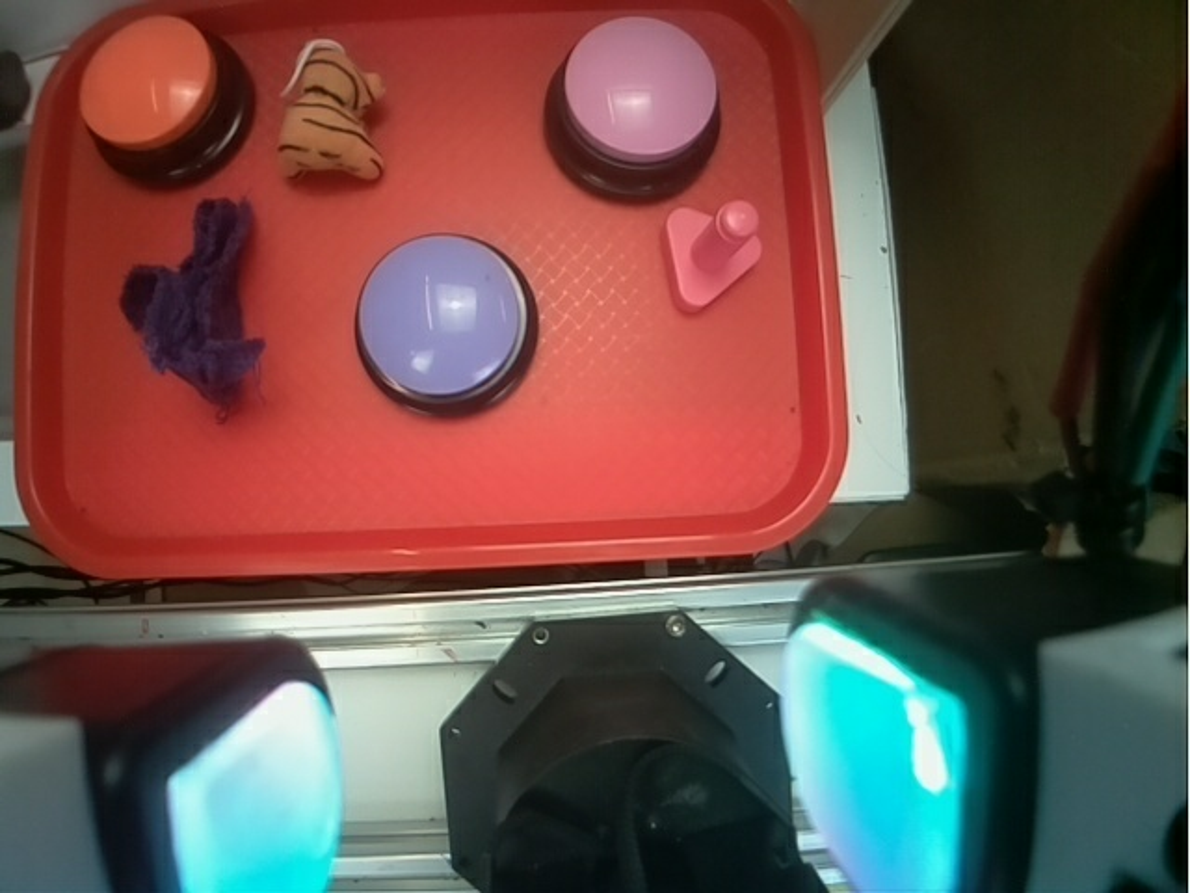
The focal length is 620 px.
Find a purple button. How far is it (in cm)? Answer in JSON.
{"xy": [449, 320], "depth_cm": 27.1}
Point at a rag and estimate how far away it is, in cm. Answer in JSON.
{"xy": [194, 309], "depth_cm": 25.4}
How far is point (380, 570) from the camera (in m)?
0.283
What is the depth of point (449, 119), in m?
0.307
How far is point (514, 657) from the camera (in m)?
0.267
